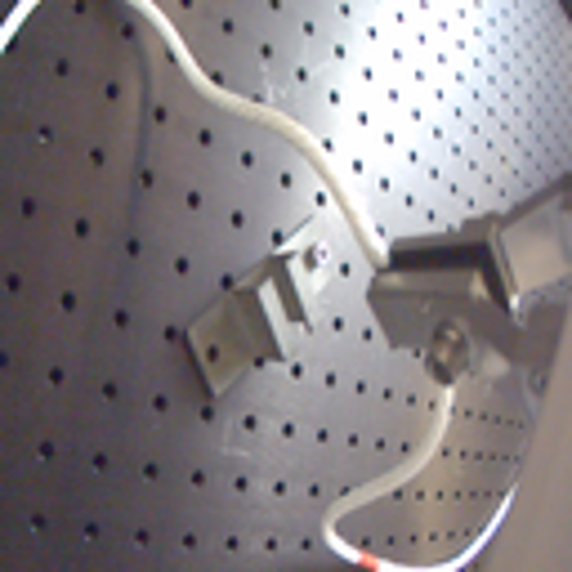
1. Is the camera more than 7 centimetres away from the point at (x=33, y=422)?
Yes.
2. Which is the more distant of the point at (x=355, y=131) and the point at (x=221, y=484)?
point at (x=355, y=131)
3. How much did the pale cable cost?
Can't tell from the photo.
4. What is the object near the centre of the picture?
It is a bent grey metal bracket.
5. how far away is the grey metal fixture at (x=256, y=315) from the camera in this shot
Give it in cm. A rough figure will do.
21
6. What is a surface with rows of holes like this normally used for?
It is normally used for mounting or fastening things in place.
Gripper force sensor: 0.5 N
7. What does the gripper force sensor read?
0.5 N
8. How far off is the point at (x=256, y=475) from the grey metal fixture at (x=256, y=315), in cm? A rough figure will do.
7
